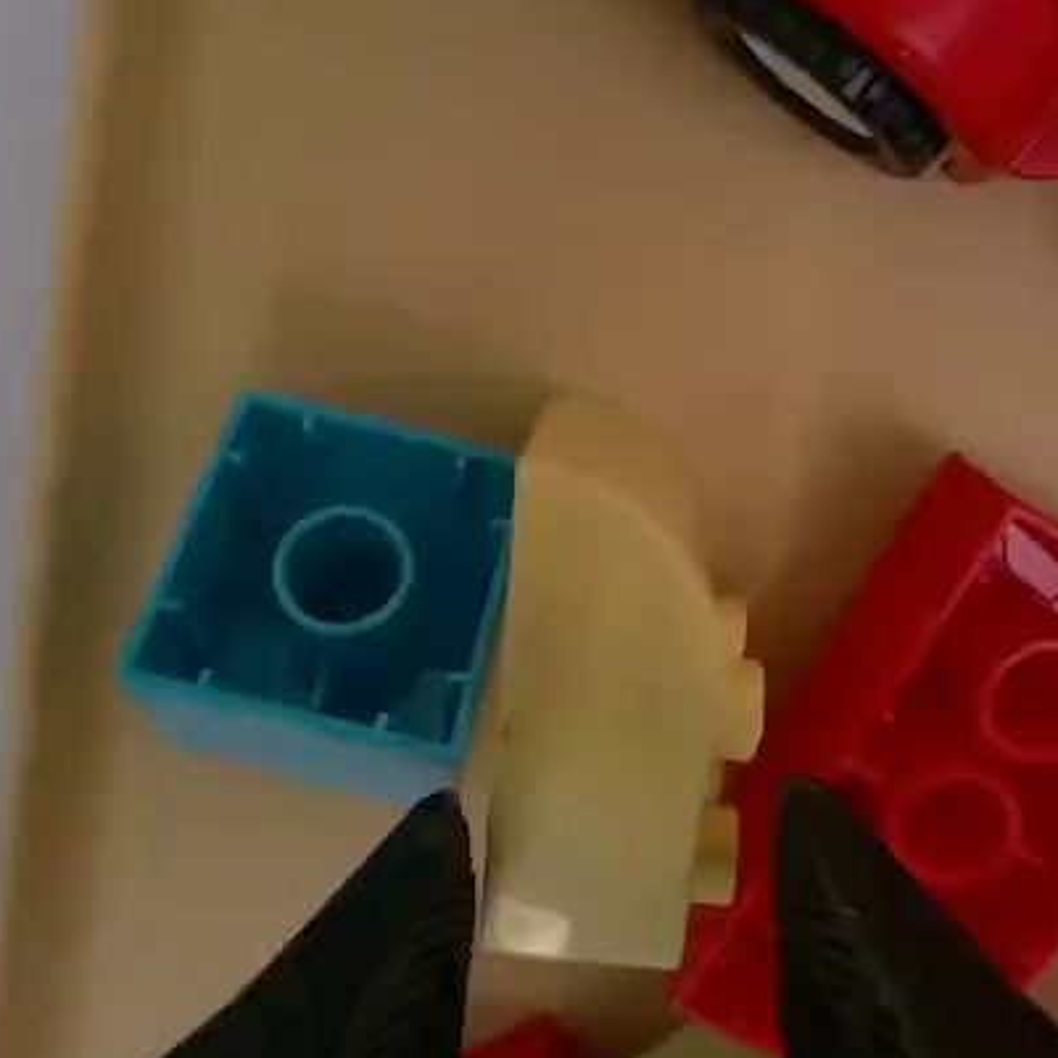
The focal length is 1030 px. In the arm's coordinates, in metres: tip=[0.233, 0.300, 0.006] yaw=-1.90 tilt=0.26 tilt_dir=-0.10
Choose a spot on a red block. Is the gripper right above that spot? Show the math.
Red block: pixel (1022, 721)
Spot straight below the gripper: (626, 840)
Gap right in the picture ≈ 0.039 m
Gap up in the picture ≈ 0.006 m
Picture right, in the arm's axes = (cos(yaw), sin(yaw)) = (cos(-1.90), sin(-1.90)) = (-0.323, -0.946)
Picture up, in the arm's axes = (-sin(yaw), cos(yaw)) = (0.946, -0.323)
Move = gap right × picture right + gap up × picture up = 0.039 × (-0.323, -0.946) + 0.006 × (0.946, -0.323) = (-0.007, -0.039) m
New position = tip + move = (0.233, 0.300) + (-0.007, -0.039) = (0.226, 0.261) m
Distance to move = √((-0.007)² + (-0.039)²) = 0.040 m
Lined up (within 0.02 m)? 0.040 ≥ 0.02, so no
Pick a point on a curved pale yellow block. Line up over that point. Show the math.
Curved pale yellow block: pixel (605, 682)
Spot straight below the gripper: (626, 840)
Gap right in the picture ≈ -0.002 m
Gap up in the picture ≈ 0.016 m
Picture right, in the arm's axes = (cos(yaw), sin(yaw)) = (cos(-1.90), sin(-1.90)) = (-0.323, -0.946)
Picture up, in the arm's axes = (-sin(yaw), cos(yaw)) = (0.946, -0.323)
Move = gap right × picture right + gap up × picture up = -0.002 × (-0.323, -0.946) + 0.016 × (0.946, -0.323) = (0.016, -0.003) m
New position = tip + move = (0.233, 0.300) + (0.016, -0.003) = (0.249, 0.297) m
Distance to move = √(0.016² + (-0.003)²) = 0.016 m
Lined up to begin with (within 0.02 m)? 0.016 < 0.02, so yes
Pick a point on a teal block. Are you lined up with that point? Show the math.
Teal block: pixel (341, 573)
Spot straight below the gripper: (626, 840)
Gap right in the picture ≈ -0.031 m
Gap up in the picture ≈ 0.021 m
Picture right, in the arm's axes = (cos(yaw), sin(yaw)) = (cos(-1.90), sin(-1.90)) = (-0.323, -0.946)
Picture up, in the arm's axes = (-sin(yaw), cos(yaw)) = (0.946, -0.323)
Move = gap right × picture right + gap up × picture up = -0.031 × (-0.323, -0.946) + 0.021 × (0.946, -0.323) = (0.030, 0.023) m
New position = tip + move = (0.233, 0.300) + (0.030, 0.023) = (0.263, 0.323) m
Distance to move = √(0.030² + 0.023²) = 0.038 m
Lined up (within 0.02 m)? 0.038 ≥ 0.02, so no
